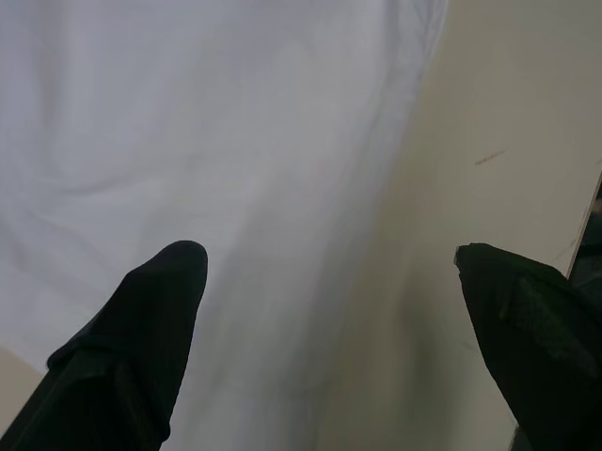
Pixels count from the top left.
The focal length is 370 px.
If you stretched a string from the spot at (96, 205) straight to the spot at (28, 298), how long would it be? I'd say 4.7 cm.
From this vantage point, how far off is the spot at (96, 205)? Estimated at 16.4 cm.
The spot at (351, 420) to the spot at (412, 36), how far? Around 17.2 cm.
How far into the scene is the spot at (412, 36), counting from the camera? Estimated at 17.8 cm.
Range to the spot at (136, 434)? About 6.1 cm from the camera.
Which one is farther, camera-wise: the spot at (451, 432) or the spot at (28, 298)? The spot at (28, 298).
what is distance of the spot at (351, 420) to the camera That's 12.5 cm.
How far from the camera would you say the spot at (162, 407) is? Roughly 6.8 cm from the viewpoint.
